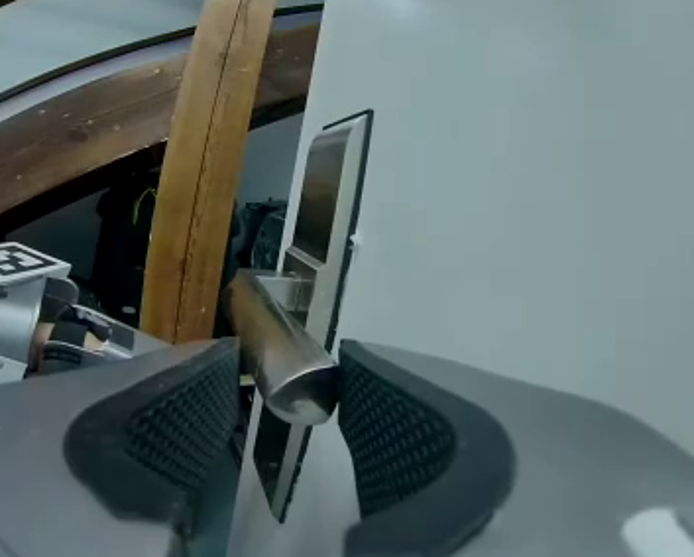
Is a handle visible?
yep
